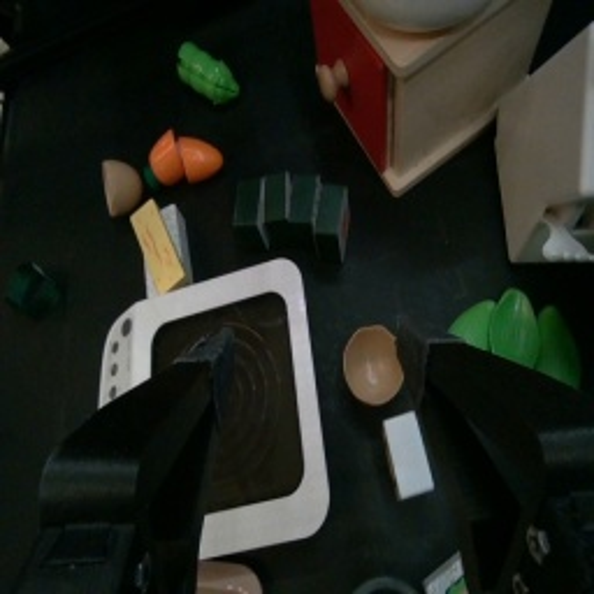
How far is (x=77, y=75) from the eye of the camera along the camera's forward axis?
1.600ft

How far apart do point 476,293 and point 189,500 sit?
0.842 feet

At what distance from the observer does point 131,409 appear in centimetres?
8.8

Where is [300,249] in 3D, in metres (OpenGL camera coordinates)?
(0.003, 0.038, -0.330)

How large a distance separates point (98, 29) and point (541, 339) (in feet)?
1.929

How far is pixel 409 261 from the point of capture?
1.012 feet

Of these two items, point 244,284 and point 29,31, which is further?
point 29,31

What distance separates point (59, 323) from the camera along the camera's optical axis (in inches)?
14.29

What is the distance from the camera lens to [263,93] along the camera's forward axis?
0.404 metres

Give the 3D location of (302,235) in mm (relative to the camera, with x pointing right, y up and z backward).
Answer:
(5, 45, -313)

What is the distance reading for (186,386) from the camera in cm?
9.9

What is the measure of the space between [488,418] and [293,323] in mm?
195

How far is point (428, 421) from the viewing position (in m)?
0.122

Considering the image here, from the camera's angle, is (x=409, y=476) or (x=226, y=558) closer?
(x=409, y=476)

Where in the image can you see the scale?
[309, 384]

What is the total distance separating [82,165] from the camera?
42.9 centimetres

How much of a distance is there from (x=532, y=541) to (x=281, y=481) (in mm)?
184

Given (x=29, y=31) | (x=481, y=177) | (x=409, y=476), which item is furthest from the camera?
(x=29, y=31)
